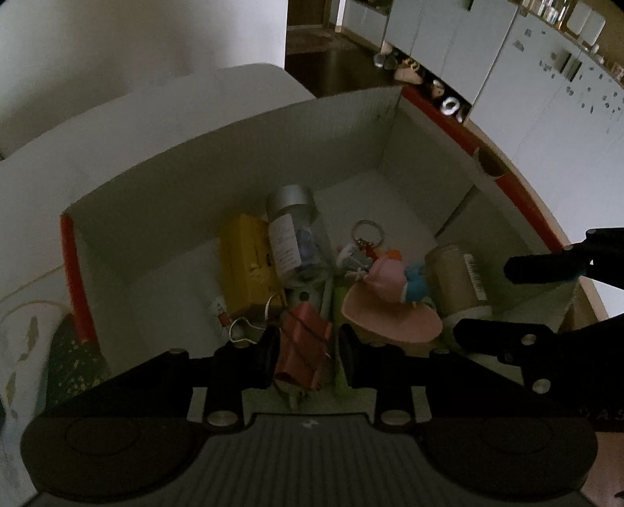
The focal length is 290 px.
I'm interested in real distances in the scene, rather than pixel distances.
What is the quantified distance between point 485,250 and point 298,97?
12.54 inches

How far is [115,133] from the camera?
1.053ft

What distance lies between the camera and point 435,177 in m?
0.242

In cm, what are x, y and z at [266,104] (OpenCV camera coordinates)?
(-6.2, -20.5, 36.6)

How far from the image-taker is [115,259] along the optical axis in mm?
187

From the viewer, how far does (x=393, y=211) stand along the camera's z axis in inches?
11.32

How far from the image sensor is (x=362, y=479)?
40 mm

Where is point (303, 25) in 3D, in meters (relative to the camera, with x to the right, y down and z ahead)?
(-0.078, -2.237, 2.256)

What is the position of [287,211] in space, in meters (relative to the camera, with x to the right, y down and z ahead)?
(-0.018, -0.031, 0.213)

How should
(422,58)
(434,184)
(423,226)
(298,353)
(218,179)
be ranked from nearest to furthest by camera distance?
1. (298,353)
2. (218,179)
3. (434,184)
4. (423,226)
5. (422,58)

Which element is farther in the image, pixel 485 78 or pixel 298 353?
pixel 485 78

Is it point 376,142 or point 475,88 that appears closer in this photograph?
point 376,142

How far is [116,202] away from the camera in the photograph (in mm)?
157

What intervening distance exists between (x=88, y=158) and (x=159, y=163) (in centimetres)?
25.7

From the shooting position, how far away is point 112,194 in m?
0.150

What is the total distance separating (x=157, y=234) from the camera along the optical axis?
0.201 metres

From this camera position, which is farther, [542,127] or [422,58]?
[422,58]

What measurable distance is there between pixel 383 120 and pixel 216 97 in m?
0.256

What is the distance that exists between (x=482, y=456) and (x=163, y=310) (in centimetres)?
23.3

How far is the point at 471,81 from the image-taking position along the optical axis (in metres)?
1.447

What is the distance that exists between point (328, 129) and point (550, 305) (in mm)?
218

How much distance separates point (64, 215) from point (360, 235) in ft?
0.784

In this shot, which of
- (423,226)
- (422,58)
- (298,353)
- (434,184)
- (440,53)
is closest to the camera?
(298,353)
